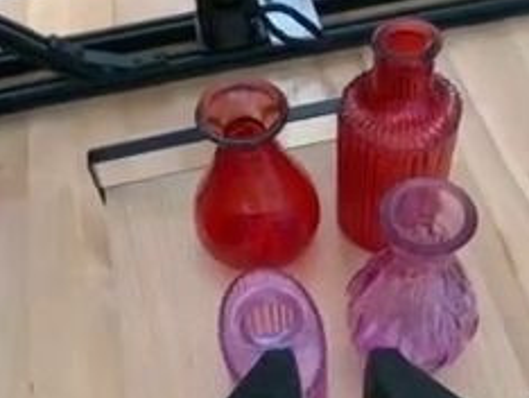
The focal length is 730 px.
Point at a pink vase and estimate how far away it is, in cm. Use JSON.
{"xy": [410, 292], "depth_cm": 31.7}
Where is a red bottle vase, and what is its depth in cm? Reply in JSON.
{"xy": [258, 204], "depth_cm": 38.0}
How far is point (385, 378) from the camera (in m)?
0.094
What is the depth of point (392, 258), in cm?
31.1
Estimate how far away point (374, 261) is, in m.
0.330
